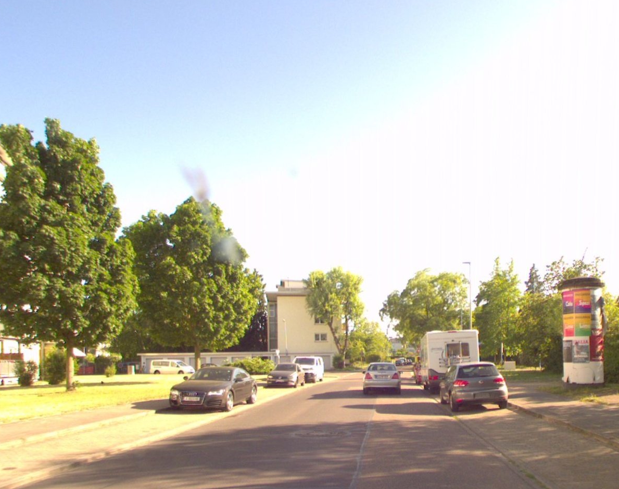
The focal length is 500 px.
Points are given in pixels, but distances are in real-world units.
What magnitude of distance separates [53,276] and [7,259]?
1.62 meters

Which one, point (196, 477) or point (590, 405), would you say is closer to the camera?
point (196, 477)

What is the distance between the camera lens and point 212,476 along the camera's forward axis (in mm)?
6578

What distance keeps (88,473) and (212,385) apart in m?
8.64

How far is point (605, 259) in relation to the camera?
40.6m

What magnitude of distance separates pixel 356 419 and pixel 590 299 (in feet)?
34.8

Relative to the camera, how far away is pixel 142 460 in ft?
26.7

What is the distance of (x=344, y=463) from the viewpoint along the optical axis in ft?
23.0

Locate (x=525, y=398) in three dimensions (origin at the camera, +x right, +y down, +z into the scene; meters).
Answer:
(7.28, 5.00, 15.67)

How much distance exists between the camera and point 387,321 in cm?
7043

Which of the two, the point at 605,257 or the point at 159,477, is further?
the point at 605,257

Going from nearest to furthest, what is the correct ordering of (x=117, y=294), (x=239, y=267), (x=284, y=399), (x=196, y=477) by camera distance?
(x=196, y=477) < (x=284, y=399) < (x=117, y=294) < (x=239, y=267)

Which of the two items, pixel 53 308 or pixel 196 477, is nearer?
pixel 196 477

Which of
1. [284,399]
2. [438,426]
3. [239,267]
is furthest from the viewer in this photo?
[239,267]

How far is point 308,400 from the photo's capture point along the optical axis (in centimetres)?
1944

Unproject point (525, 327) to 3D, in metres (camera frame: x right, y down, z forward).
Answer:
(16.69, 6.12, 36.92)

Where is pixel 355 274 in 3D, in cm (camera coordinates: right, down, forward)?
(728, 459, 7768)

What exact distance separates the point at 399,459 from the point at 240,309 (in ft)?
85.7

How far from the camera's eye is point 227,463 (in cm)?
743

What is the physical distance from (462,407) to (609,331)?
11536mm

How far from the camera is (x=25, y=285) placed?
68.3 feet

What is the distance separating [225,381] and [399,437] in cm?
853

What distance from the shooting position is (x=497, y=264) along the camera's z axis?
72.5 metres
